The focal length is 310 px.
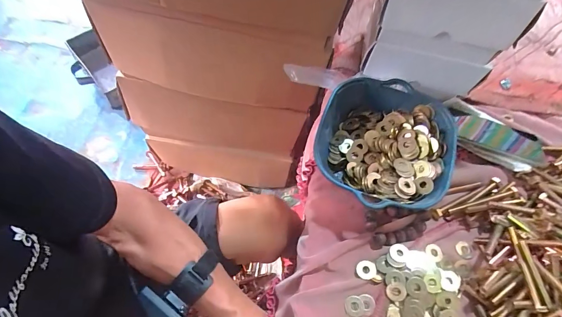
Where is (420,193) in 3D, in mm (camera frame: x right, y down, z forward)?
(190, 47, 423)

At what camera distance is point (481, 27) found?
40.4 centimetres

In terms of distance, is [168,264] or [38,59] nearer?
[168,264]

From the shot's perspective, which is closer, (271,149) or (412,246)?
(412,246)

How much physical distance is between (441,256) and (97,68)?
1098 millimetres

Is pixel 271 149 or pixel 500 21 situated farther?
pixel 271 149

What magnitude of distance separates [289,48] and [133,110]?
1.297ft

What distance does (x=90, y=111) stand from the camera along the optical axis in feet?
3.214

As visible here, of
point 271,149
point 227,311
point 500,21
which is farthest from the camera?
point 271,149

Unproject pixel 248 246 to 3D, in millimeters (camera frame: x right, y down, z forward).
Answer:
(-51, 137, 484)

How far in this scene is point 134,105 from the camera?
0.666 meters

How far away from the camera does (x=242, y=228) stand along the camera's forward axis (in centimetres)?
47.3

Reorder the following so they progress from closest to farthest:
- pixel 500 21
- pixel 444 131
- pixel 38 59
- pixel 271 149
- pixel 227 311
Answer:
pixel 227 311, pixel 500 21, pixel 444 131, pixel 271 149, pixel 38 59

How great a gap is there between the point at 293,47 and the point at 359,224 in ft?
0.922

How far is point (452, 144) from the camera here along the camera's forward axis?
438 millimetres

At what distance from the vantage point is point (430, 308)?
0.400 meters

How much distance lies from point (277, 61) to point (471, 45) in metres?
0.279

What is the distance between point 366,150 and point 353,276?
18.0cm

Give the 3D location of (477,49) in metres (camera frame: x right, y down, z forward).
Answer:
(0.274, -0.151, 0.432)

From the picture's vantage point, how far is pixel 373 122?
488mm

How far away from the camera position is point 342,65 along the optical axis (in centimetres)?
55.7

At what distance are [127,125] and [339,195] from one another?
0.782m

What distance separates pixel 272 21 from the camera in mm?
416
